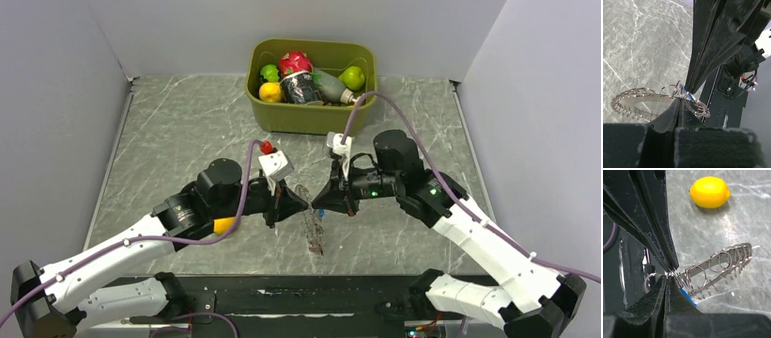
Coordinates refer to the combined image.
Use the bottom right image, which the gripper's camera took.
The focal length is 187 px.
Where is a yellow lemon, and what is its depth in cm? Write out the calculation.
Location: (709, 191)
Edge pixels: (690, 192), (730, 192)
Size in pixels = 730 - 690 = 40 px
Physical size ≈ 8.8 cm
Depth = focal length × physical size / size in pixels = 187 × 8.8 / 40 = 41.1 cm
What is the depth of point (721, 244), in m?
0.413
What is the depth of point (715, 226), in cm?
42.9
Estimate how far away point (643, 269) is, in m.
0.442
